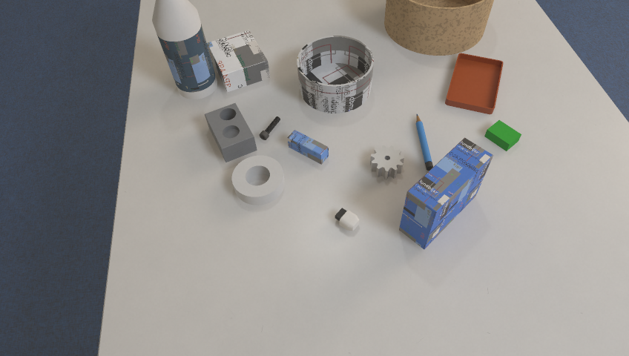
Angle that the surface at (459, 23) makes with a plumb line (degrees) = 0
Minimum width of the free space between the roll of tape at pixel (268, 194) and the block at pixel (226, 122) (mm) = 22
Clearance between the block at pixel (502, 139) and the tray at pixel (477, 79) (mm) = 24
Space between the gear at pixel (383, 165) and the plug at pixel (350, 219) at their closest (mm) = 70
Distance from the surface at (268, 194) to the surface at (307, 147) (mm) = 86
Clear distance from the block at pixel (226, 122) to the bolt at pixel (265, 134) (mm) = 12
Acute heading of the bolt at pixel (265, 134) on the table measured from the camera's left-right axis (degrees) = 60
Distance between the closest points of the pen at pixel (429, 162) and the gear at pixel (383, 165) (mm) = 29
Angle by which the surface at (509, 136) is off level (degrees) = 0
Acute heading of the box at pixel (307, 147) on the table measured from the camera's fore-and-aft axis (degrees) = 51
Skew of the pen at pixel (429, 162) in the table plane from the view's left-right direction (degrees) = 88
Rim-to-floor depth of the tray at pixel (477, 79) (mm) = 9
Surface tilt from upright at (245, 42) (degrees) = 90
